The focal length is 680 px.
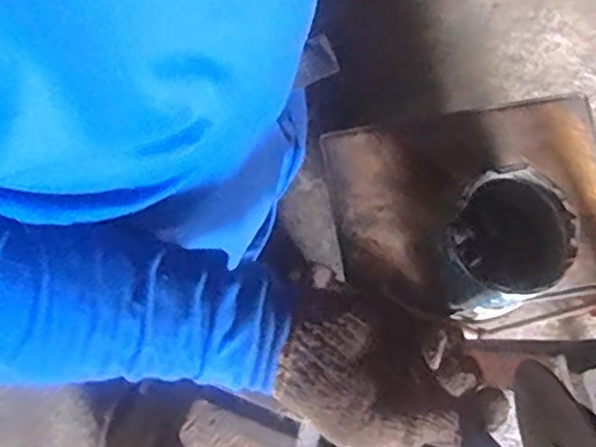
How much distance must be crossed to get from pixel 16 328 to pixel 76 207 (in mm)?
81

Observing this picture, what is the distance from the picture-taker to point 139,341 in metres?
0.42

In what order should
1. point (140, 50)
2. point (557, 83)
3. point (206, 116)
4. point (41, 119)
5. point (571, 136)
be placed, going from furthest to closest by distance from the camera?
1. point (557, 83)
2. point (571, 136)
3. point (206, 116)
4. point (140, 50)
5. point (41, 119)

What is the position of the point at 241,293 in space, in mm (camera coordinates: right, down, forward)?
(-38, 46, 456)

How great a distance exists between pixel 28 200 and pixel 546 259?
2.516 feet

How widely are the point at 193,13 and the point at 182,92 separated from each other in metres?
0.05

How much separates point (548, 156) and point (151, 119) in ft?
2.84

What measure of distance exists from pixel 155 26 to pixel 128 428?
36.26 inches

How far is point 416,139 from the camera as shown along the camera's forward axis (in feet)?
3.65

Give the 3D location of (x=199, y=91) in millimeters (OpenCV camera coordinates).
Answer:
(-56, -76, 395)

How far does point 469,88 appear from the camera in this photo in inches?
58.57

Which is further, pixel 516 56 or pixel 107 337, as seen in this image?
pixel 516 56

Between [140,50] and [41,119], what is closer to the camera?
[41,119]

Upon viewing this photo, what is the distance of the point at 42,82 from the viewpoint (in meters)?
0.28

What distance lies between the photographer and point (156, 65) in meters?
0.36

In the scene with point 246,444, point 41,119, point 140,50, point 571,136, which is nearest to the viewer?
point 41,119

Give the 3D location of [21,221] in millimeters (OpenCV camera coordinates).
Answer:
(-163, -1, 414)

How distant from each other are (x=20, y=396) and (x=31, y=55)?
1271mm

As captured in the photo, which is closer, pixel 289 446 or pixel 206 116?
pixel 206 116

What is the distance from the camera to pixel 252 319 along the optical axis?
17.65 inches

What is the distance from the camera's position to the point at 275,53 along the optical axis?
42.9 cm

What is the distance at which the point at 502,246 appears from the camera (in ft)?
3.32

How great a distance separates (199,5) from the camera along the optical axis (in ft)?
1.19
